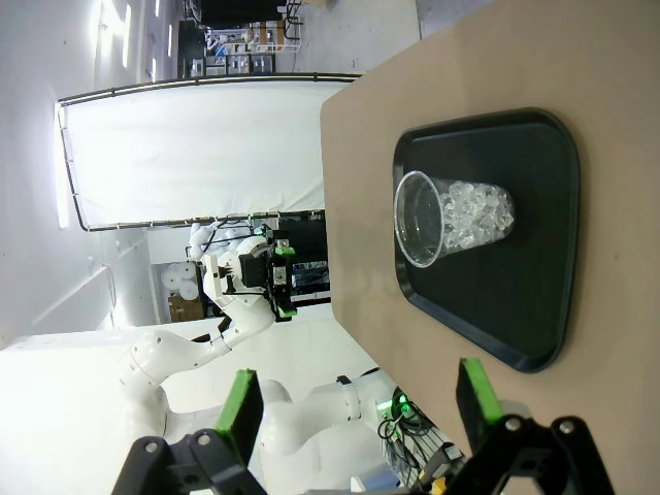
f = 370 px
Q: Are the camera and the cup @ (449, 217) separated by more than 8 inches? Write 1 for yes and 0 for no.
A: 1
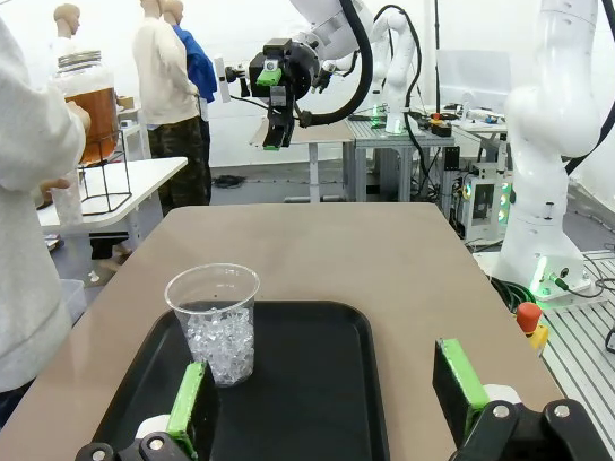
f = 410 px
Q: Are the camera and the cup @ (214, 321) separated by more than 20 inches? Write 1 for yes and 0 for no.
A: 0
